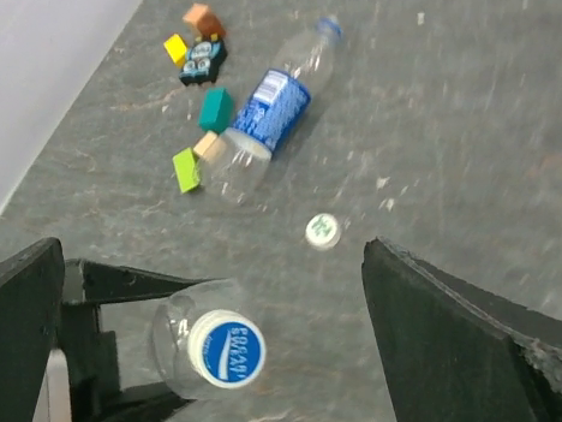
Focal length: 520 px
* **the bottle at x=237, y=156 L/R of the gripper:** right
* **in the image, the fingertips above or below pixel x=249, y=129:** below
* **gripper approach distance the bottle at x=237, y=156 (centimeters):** 28.8
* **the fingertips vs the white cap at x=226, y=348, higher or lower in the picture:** higher
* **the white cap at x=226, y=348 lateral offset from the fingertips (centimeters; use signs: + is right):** 0.5
